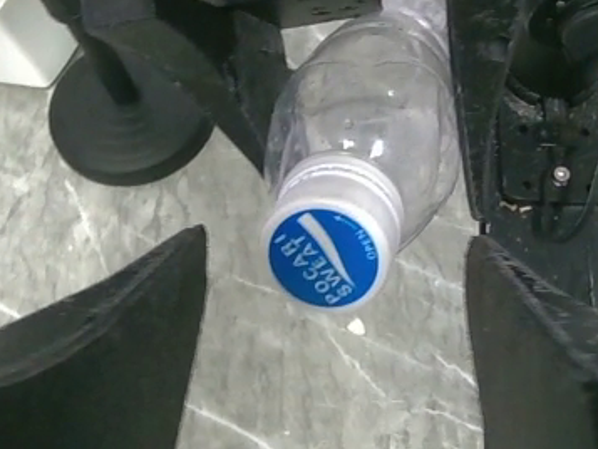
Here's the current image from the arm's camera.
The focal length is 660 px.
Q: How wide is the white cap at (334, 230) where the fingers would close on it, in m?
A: 0.028
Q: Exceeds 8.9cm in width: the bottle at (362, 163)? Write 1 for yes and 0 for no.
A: 0
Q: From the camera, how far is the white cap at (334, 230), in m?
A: 0.140
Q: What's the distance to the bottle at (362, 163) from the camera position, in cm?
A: 15.8
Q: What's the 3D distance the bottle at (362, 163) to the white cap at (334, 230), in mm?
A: 24
